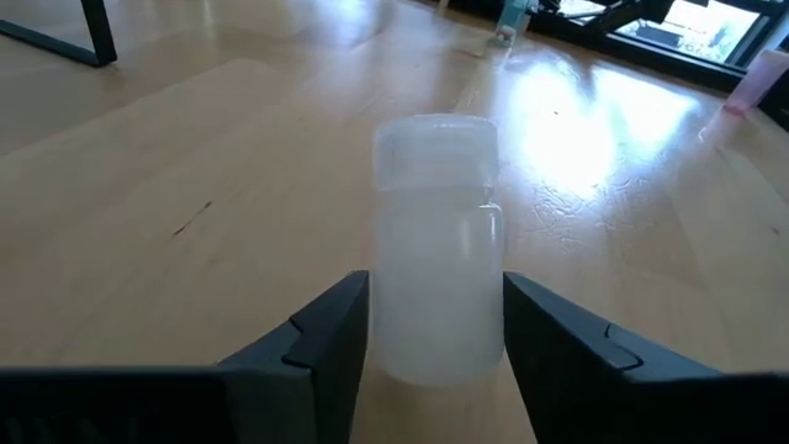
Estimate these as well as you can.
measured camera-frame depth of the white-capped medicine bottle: 0.087m
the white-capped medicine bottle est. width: 0.031m
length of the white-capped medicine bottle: 0.061m
